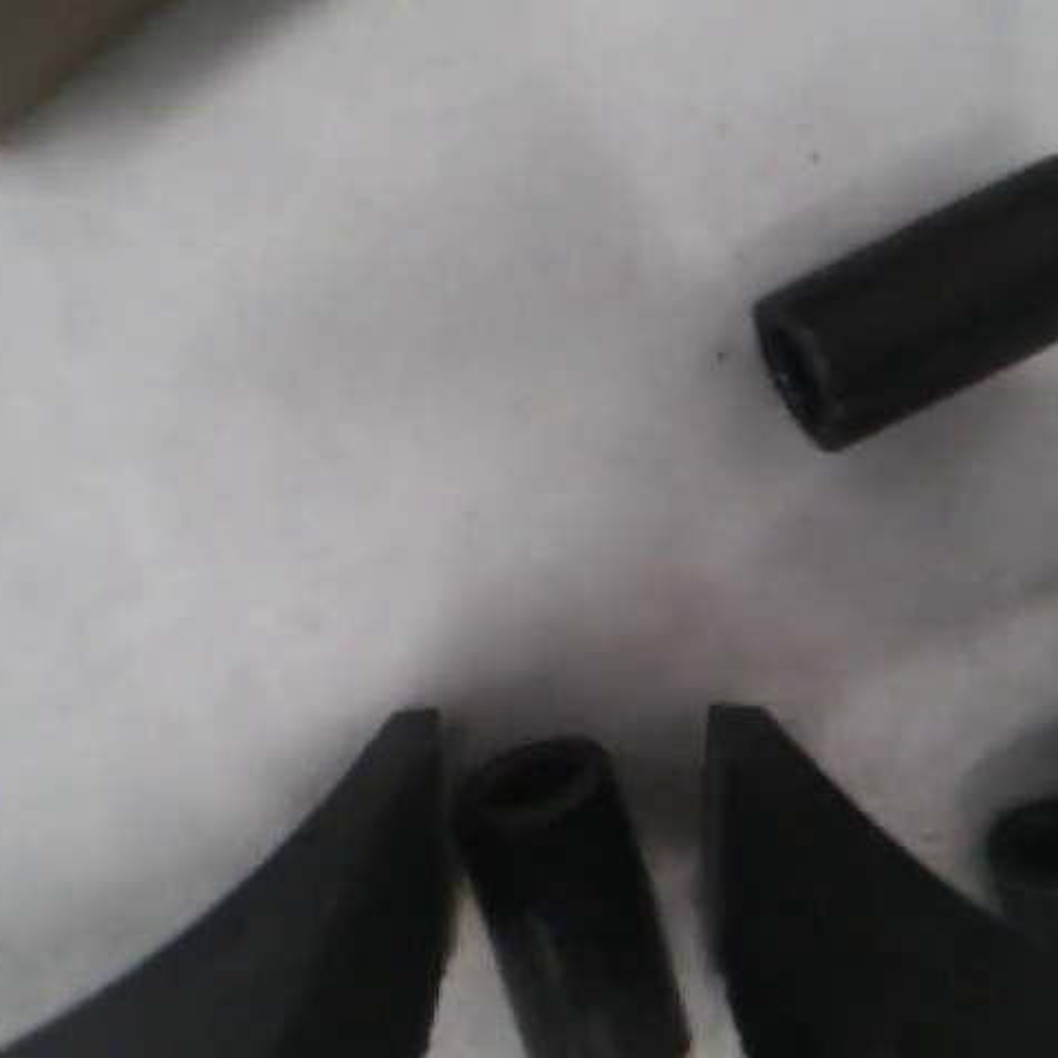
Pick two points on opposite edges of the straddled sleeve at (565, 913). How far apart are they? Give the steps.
Actual size ≈ 1.7 cm
Endpoints: (489, 937), (651, 886)
Size in the image = √((651 − 489)² + (937 − 886)²) = 170 px
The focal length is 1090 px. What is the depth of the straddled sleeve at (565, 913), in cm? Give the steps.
Depth = focal length × actual size / size in the image = 1090 × 1.7 / 170 = 10.9 cm
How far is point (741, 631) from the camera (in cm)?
12.0
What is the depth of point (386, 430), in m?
0.112
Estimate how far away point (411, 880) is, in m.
0.092
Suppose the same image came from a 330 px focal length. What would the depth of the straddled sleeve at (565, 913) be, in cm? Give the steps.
Depth = focal length × actual size / size in the image = 330 × 1.7 / 170 = 3.3 cm
